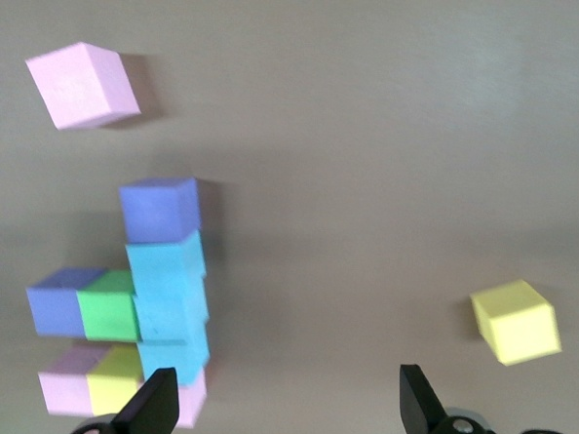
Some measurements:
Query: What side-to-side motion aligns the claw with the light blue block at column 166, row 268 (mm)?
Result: left by 145 millimeters
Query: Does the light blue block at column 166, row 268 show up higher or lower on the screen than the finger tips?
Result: higher
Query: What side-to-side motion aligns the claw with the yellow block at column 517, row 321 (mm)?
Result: right by 229 millimeters
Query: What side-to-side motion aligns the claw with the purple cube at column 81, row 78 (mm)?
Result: left by 204 millimeters
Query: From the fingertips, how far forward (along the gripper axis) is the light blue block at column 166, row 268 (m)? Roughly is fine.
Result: ~0.24 meters
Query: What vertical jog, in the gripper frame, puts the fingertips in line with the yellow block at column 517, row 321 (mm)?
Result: down by 58 millimeters
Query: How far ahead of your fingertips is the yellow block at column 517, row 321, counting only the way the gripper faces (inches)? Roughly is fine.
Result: ~9 inches
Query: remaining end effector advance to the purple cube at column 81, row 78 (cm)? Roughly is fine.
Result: ~21 centimeters
